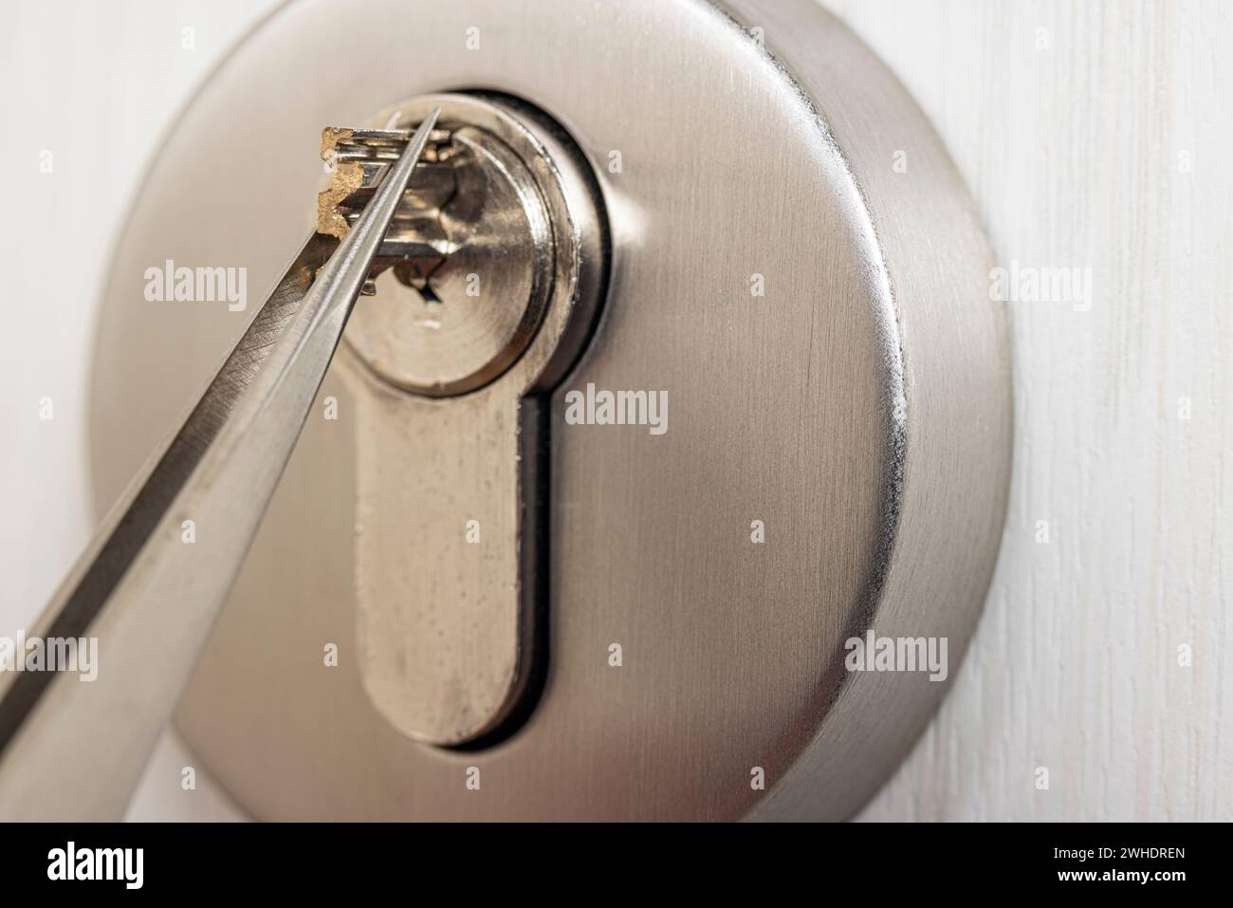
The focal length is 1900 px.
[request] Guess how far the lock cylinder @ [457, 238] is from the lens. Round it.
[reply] roughly 0.09m
